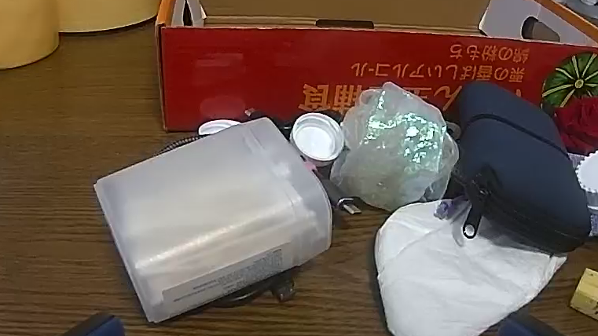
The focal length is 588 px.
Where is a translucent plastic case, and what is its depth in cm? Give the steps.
Position in the image: (214, 215)
Endpoints: (120, 254), (314, 174)
Apparent size = √((314 − 120)² + (254 − 174)²) = 210 px
Real size ≈ 8.4 cm
Distance from the camera = focal length × real size / apparent size = 588 × 8.4 / 210 = 23.5 cm
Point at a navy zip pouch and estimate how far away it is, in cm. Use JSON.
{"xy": [521, 168], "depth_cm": 27.0}
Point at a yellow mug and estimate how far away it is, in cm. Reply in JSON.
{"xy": [2, 19], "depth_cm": 42.0}
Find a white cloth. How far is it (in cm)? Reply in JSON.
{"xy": [458, 278], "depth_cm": 24.8}
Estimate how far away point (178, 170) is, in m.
0.234
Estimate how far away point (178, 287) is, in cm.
21.3
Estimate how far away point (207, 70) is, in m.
0.343
